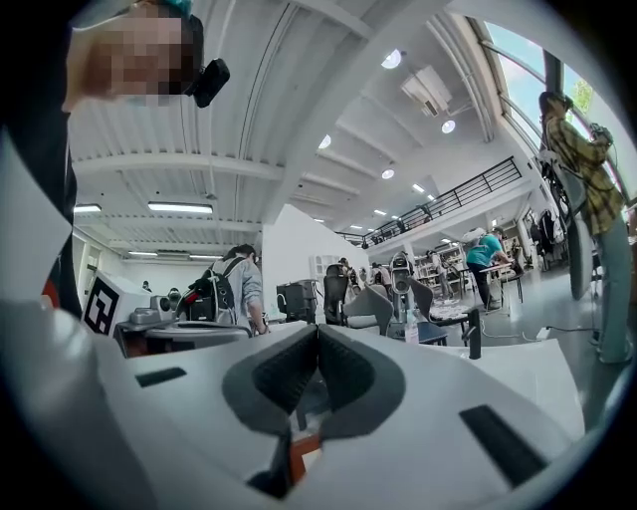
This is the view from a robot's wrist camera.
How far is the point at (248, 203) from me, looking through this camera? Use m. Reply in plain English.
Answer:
The camera sees the point at (248, 203) at a depth of 2.72 metres.
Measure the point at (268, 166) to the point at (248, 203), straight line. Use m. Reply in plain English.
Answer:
In the real scene, the point at (268, 166) and the point at (248, 203) are separated by 1.10 metres, point to point.
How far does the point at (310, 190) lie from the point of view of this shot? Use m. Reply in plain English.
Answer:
The camera is separated from the point at (310, 190) by 7.24 metres.
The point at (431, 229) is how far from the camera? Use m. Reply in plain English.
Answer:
The estimated depth of the point at (431, 229) from the camera is 4.93 metres.
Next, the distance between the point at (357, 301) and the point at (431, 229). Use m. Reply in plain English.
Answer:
As the crow flies, the point at (357, 301) to the point at (431, 229) is 5.55 metres.
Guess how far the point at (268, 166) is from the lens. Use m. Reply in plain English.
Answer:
The image puts the point at (268, 166) at a depth of 1.88 metres.
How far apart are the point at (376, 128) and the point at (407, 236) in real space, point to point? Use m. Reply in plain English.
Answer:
As the crow flies, the point at (376, 128) to the point at (407, 236) is 4.37 metres.
